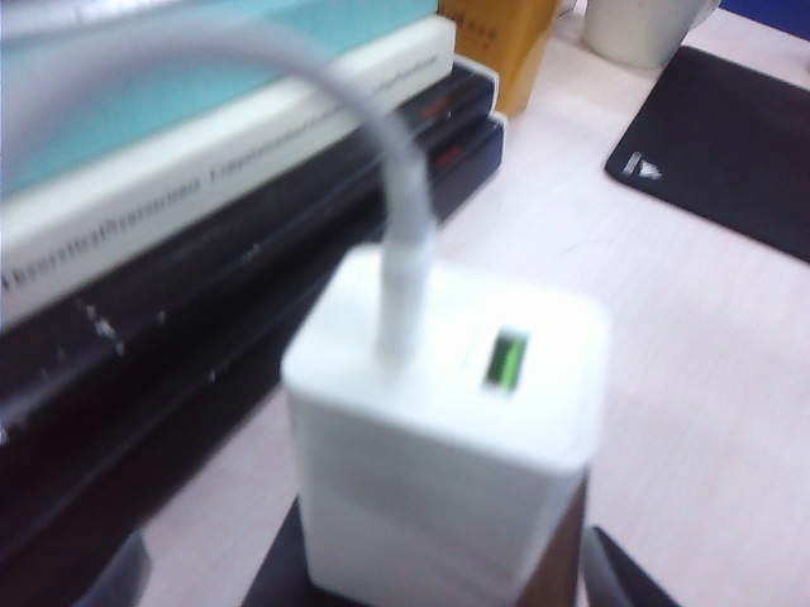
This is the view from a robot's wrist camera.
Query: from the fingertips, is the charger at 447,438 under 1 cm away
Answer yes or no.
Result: No
